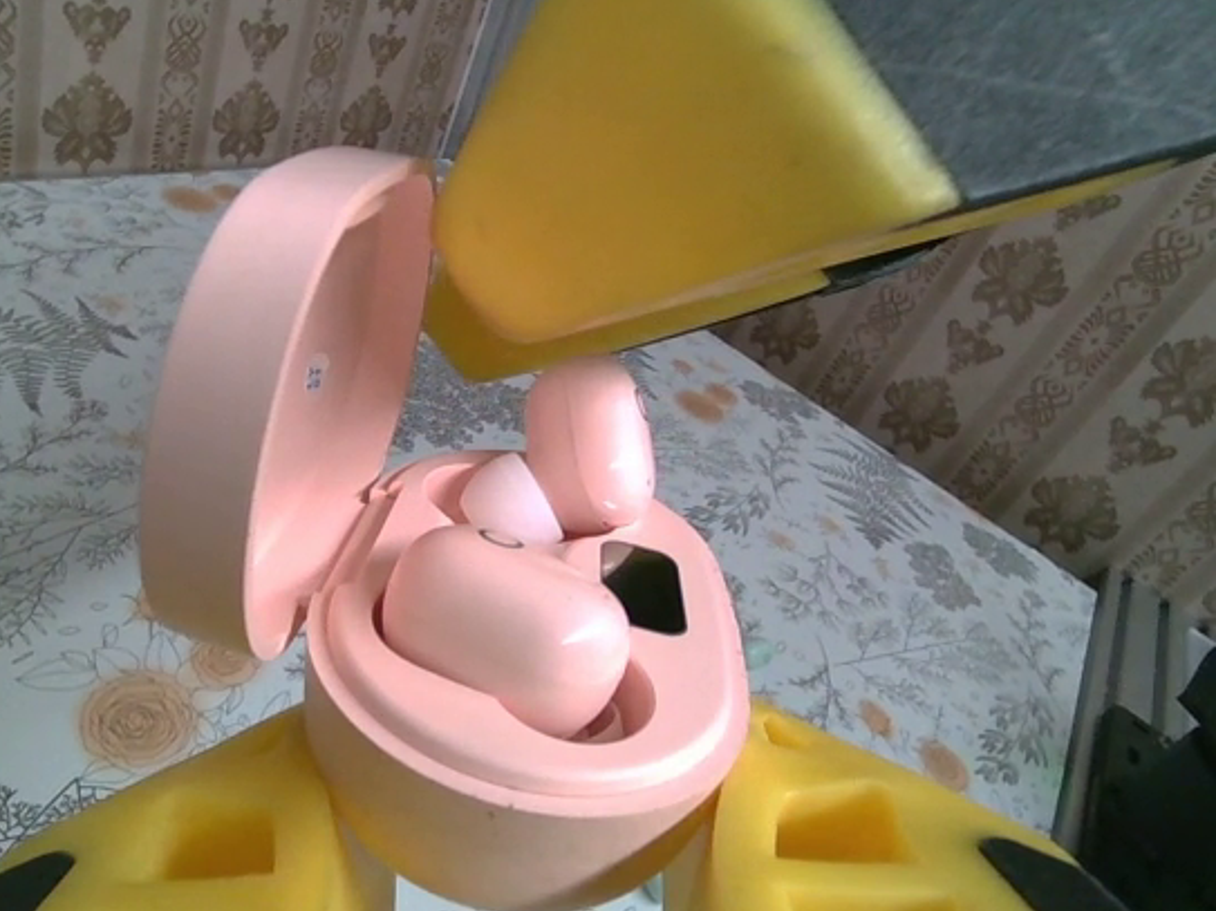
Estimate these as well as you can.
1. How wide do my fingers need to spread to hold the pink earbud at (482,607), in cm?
Best guess: 1.3 centimetres.
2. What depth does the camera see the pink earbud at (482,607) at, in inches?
I'd estimate 2.7 inches.
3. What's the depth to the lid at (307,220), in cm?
The lid at (307,220) sits about 6.3 centimetres away.
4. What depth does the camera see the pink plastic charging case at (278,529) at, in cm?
Maybe 8.1 centimetres.
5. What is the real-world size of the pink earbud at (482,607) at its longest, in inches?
That's around 0.8 inches.
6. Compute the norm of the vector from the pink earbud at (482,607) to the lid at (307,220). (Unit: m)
It's about 0.032 metres.
